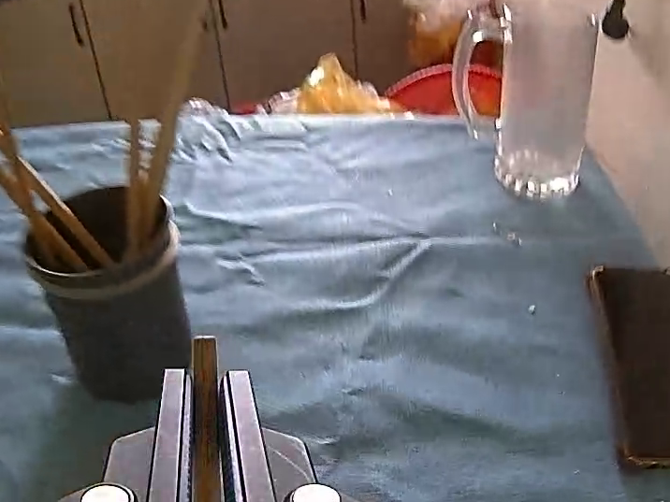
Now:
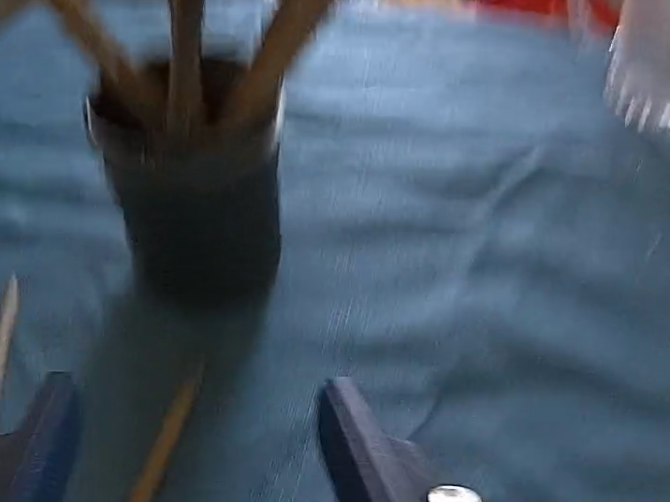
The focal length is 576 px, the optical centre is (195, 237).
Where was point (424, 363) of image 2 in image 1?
[324, 429]
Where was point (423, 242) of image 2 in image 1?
[322, 329]
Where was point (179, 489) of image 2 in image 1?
out of view
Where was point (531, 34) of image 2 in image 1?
[422, 129]
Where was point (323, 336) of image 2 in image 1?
hidden
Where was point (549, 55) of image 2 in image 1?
[444, 143]
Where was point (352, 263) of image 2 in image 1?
[261, 353]
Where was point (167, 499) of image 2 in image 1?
out of view
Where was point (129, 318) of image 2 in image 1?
[78, 412]
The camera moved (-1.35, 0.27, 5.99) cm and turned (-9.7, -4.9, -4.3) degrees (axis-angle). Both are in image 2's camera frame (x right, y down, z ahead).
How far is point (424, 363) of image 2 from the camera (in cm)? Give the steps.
Same point in image 1: (324, 429)
Lens distortion: too large to triangulate
Depth by eye: about 23.5 cm
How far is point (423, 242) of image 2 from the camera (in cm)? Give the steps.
Same point in image 1: (322, 329)
Lens distortion: too large to triangulate
Depth by eye: about 28.3 cm
